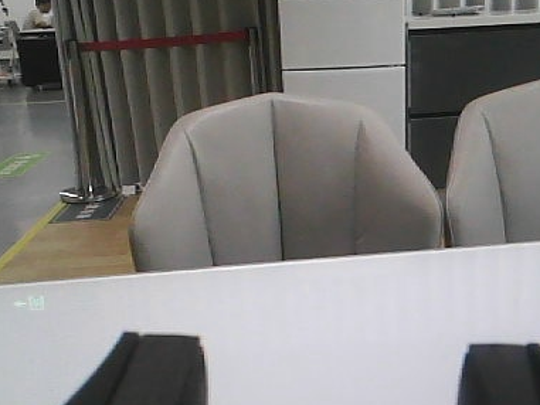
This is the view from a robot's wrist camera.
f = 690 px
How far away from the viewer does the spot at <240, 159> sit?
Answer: 116.6 centimetres
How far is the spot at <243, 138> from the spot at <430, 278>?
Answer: 47.3 centimetres
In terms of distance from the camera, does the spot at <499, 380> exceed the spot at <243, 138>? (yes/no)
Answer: No
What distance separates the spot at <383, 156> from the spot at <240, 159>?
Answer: 23.7 centimetres
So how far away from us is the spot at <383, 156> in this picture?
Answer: 112.5 centimetres
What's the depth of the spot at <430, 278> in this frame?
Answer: 81.1 centimetres
